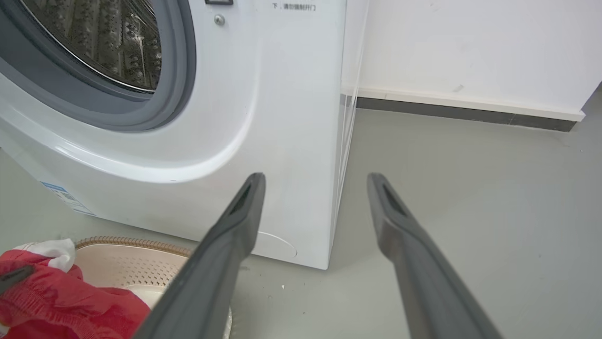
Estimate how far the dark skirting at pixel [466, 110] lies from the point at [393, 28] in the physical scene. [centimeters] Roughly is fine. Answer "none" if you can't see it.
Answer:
35 cm
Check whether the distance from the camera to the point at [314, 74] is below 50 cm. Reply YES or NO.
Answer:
YES
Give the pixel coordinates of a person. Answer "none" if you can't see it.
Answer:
none
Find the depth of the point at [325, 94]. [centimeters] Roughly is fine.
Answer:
21 cm
